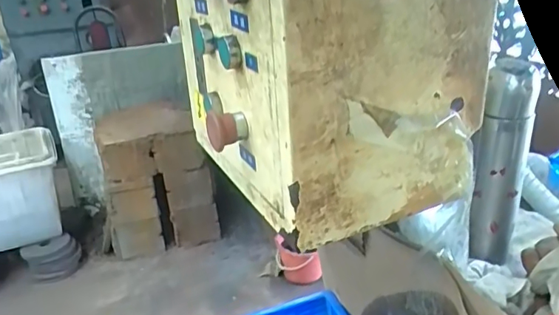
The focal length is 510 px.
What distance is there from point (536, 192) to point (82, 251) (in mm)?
1929

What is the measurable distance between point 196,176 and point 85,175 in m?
0.552

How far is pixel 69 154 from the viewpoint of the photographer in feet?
7.736

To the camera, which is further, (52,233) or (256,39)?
(52,233)

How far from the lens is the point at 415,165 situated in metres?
0.462

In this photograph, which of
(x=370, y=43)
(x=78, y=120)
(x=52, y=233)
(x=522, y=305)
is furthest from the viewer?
(x=78, y=120)

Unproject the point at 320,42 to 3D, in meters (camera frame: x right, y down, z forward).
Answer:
(0.030, -0.085, 0.375)

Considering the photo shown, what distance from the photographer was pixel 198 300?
2153 millimetres

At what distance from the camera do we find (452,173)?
48.8 cm

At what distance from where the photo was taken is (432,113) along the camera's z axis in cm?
44.6

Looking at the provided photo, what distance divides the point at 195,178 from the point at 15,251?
78.9cm

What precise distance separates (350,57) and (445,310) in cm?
32.6

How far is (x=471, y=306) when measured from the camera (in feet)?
1.618

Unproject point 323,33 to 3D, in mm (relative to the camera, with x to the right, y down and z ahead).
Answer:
(32, -91, 374)

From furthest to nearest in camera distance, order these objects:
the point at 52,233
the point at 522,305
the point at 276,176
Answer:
the point at 52,233, the point at 522,305, the point at 276,176

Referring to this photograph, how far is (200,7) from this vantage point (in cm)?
53.2

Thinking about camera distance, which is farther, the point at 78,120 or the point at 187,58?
the point at 78,120

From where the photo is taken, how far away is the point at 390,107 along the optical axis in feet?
1.383

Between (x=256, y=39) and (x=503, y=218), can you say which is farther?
(x=503, y=218)

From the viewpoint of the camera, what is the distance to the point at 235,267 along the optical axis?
85.73 inches

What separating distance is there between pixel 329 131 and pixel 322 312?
1.518ft

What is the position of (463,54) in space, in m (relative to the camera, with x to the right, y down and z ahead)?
(0.159, -0.089, 0.437)

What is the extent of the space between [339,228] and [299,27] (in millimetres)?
183
